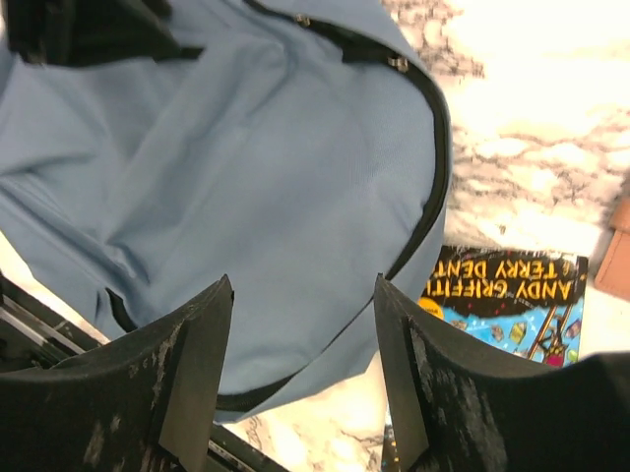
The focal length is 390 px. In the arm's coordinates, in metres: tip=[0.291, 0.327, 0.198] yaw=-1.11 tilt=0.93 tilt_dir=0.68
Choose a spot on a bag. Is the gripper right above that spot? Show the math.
Bag: pixel (274, 157)
Where the gripper would land: (359, 269)
Gap right in the image ~ -0.070 m
Gap up in the image ~ 0.088 m
Image right, in the arm's axes = (cos(yaw), sin(yaw)) = (cos(-1.11), sin(-1.11)) = (0.445, -0.896)
Image up, in the arm's axes = (-sin(yaw), cos(yaw)) = (0.896, 0.445)
Move = gap right * image right + gap up * image up = -0.070 * (0.445, -0.896) + 0.088 * (0.896, 0.445) = (0.048, 0.102) m
Goal = tip + move = (0.291, 0.327) + (0.048, 0.102) = (0.339, 0.429) m
Length of the move = sqrt(0.048**2 + 0.102**2) = 0.113 m
Lined up (within 0.02 m)? 0.113 >= 0.02, so no
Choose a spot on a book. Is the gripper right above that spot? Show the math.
Book: pixel (515, 299)
Where the gripper would land: (359, 269)
Gap right in the image ~ 0.107 m
Gap up in the image ~ -0.024 m
Image right, in the arm's axes = (cos(yaw), sin(yaw)) = (cos(-1.11), sin(-1.11)) = (0.445, -0.896)
Image up, in the arm's axes = (-sin(yaw), cos(yaw)) = (0.896, 0.445)
Move = gap right * image right + gap up * image up = 0.107 * (0.445, -0.896) + (-0.024) * (0.896, 0.445) = (0.026, -0.107) m
Goal = tip + move = (0.291, 0.327) + (0.026, -0.107) = (0.317, 0.220) m
Length of the move = sqrt(0.026**2 + (-0.107)**2) = 0.110 m
Lined up (within 0.02 m)? 0.110 >= 0.02, so no
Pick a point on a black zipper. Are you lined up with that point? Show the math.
Black zipper: pixel (359, 48)
Where the gripper would land: (359, 269)
Gap right in the image ~ 0.002 m
Gap up in the image ~ 0.161 m
Image right, in the arm's axes = (cos(yaw), sin(yaw)) = (cos(-1.11), sin(-1.11)) = (0.445, -0.896)
Image up, in the arm's axes = (-sin(yaw), cos(yaw)) = (0.896, 0.445)
Move = gap right * image right + gap up * image up = 0.002 * (0.445, -0.896) + 0.161 * (0.896, 0.445) = (0.145, 0.070) m
Goal = tip + move = (0.291, 0.327) + (0.145, 0.070) = (0.436, 0.397) m
Length of the move = sqrt(0.145**2 + 0.070**2) = 0.161 m
Lined up (within 0.02 m)? 0.161 >= 0.02, so no
